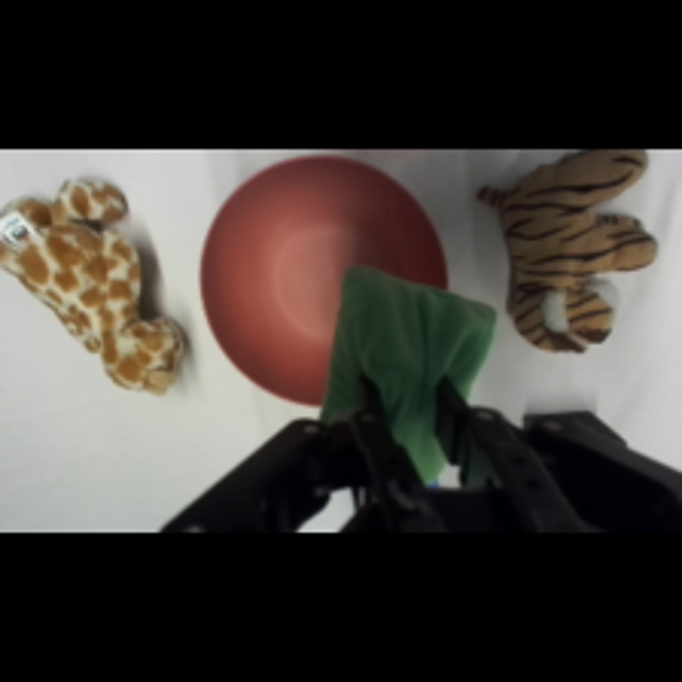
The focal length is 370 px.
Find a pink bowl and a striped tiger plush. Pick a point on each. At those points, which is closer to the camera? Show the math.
Pink bowl: at (278, 254), depth: about 31.1 cm
Striped tiger plush: at (558, 245), depth: about 23.8 cm
Compare the depths: 23.8 < 31.1
Closer: striped tiger plush
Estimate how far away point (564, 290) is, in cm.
25.1
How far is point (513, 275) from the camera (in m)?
0.282
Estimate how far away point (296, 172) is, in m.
0.253
